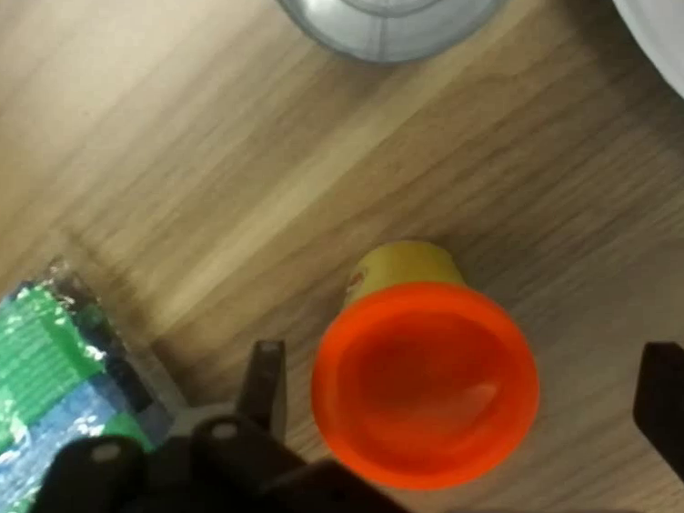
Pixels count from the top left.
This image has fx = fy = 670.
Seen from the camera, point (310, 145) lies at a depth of 18.3 cm.
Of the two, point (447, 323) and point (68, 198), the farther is point (68, 198).
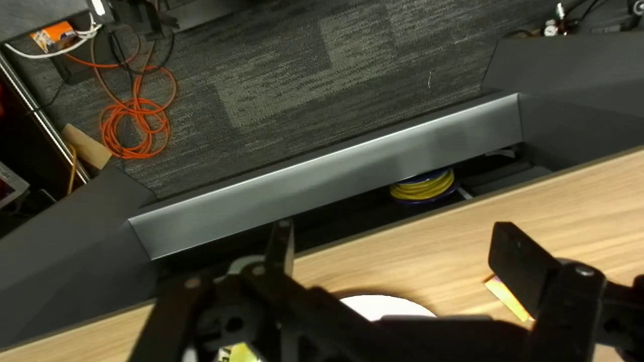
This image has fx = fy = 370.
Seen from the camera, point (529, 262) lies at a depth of 13.0 cm.
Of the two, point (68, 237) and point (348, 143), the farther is point (348, 143).
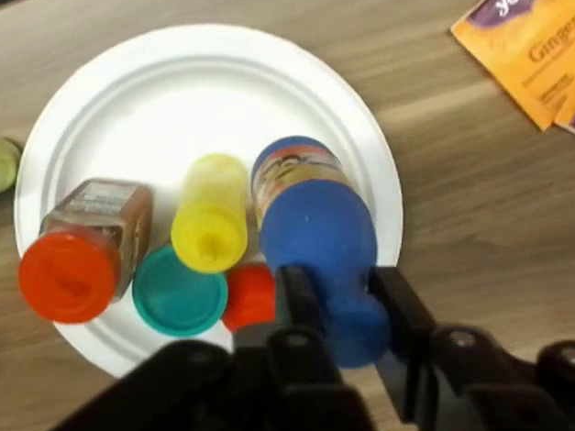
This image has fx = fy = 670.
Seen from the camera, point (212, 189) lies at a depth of 31.3 cm.
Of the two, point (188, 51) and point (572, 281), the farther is point (572, 281).
